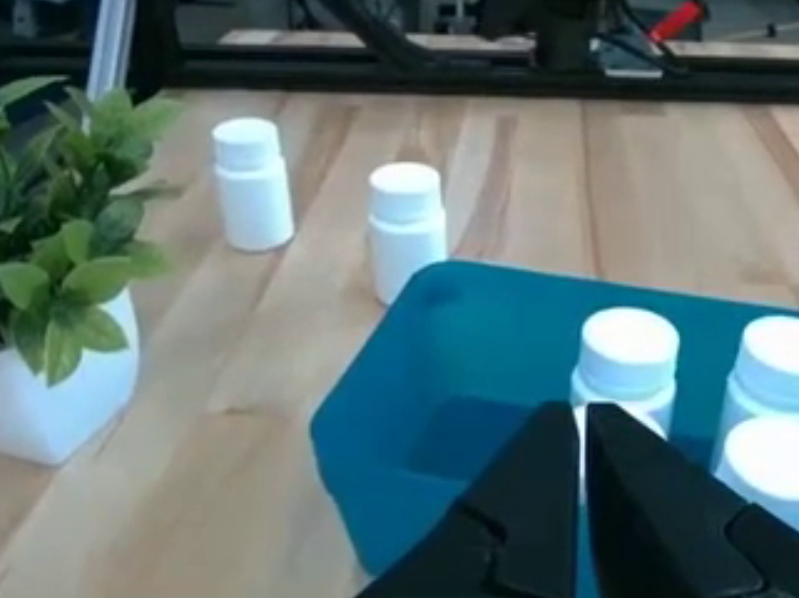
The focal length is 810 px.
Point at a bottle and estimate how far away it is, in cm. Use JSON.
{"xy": [406, 183], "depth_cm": 40.8}
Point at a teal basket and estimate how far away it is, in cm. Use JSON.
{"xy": [466, 357], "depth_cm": 35.1}
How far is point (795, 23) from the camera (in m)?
3.70
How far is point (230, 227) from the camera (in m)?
0.48
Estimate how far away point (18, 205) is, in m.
0.29
